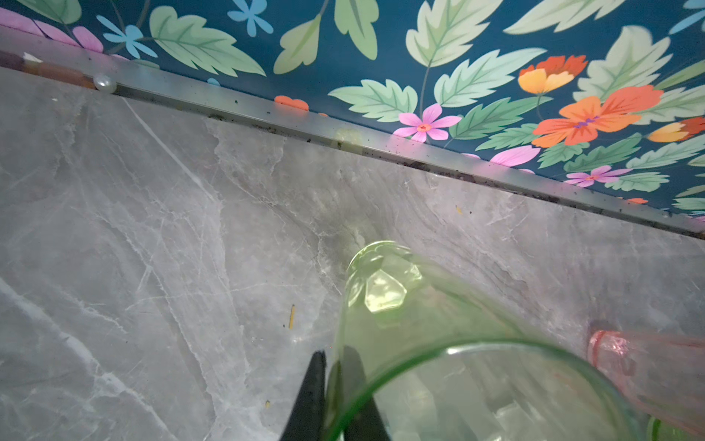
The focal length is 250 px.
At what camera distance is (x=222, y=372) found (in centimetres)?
17.3

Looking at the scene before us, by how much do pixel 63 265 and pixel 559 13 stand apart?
33.8 cm

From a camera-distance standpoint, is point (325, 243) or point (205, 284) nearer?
point (205, 284)

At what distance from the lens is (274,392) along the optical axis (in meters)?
0.183

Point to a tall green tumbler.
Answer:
[384,291]

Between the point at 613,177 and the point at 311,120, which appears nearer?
the point at 311,120

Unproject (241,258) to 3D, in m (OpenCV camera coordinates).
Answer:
(-0.087, 0.028, 0.188)

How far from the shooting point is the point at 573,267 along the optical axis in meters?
0.310

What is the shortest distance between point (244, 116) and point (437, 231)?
8.15 inches

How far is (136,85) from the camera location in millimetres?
193

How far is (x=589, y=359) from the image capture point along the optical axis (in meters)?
0.298

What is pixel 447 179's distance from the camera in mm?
267

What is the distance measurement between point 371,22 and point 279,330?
0.211m

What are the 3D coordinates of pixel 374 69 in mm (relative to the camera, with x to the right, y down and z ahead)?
(16, -109, 195)

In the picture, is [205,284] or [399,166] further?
[399,166]

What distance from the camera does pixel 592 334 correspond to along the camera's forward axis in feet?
0.998

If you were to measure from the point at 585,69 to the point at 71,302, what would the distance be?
1.243ft

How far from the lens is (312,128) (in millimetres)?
238
